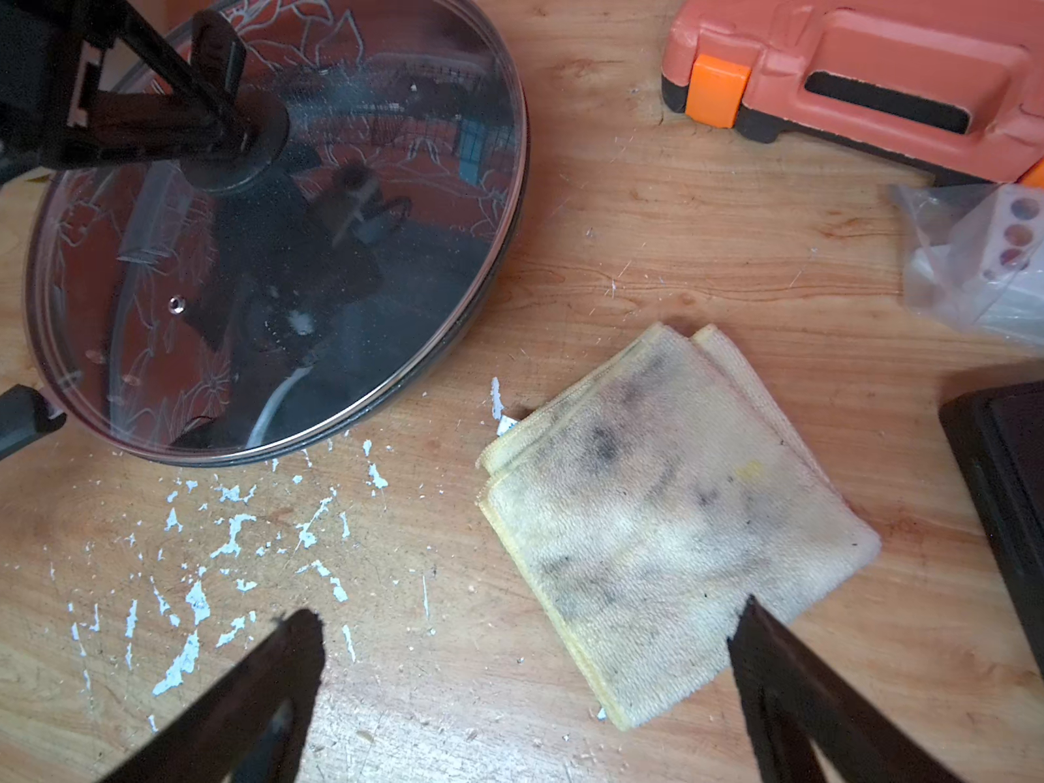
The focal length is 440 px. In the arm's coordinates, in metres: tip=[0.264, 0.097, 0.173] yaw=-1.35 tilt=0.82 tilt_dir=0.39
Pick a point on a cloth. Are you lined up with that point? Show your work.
Cloth: at (658, 501)
Spot straight below the gripper: (581, 582)
Gap right in the picture ~ 0.045 m
Gap up in the picture ~ 0.039 m
Picture right, in the arm's axes = (cos(yaw), sin(yaw)) = (cos(-1.35), sin(-1.35)) = (0.219, -0.976)
Picture up, in the arm's axes = (-sin(yaw), cos(yaw)) = (0.976, 0.219)
Move = gap right * picture right + gap up * picture up = 0.045 * (0.219, -0.976) + 0.039 * (0.976, 0.219) = (0.048, -0.035) m
Target = tip + move = (0.264, 0.097) + (0.048, -0.035) = (0.312, 0.062) m
Length of the move = sqrt(0.048**2 + (-0.035)**2) = 0.059 m
Lined up (within 0.02 m)? 0.059 >= 0.02, so no
